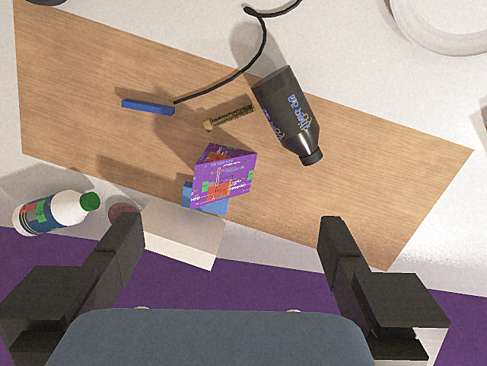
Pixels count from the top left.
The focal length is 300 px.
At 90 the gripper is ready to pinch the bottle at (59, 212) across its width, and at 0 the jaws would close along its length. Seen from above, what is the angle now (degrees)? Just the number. 21
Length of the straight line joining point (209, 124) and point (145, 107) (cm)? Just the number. 9.3
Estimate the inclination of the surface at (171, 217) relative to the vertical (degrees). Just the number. 0
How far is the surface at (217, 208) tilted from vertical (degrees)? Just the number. 90
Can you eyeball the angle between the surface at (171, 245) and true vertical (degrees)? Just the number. 90
